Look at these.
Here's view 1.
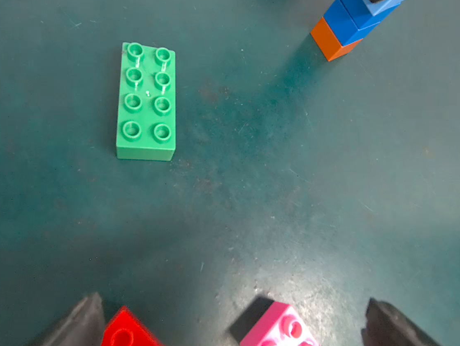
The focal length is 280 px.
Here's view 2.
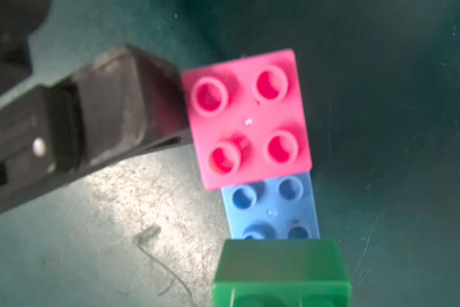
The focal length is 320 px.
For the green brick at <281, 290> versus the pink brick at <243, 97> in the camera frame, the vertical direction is down.
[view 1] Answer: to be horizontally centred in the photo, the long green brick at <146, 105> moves right.
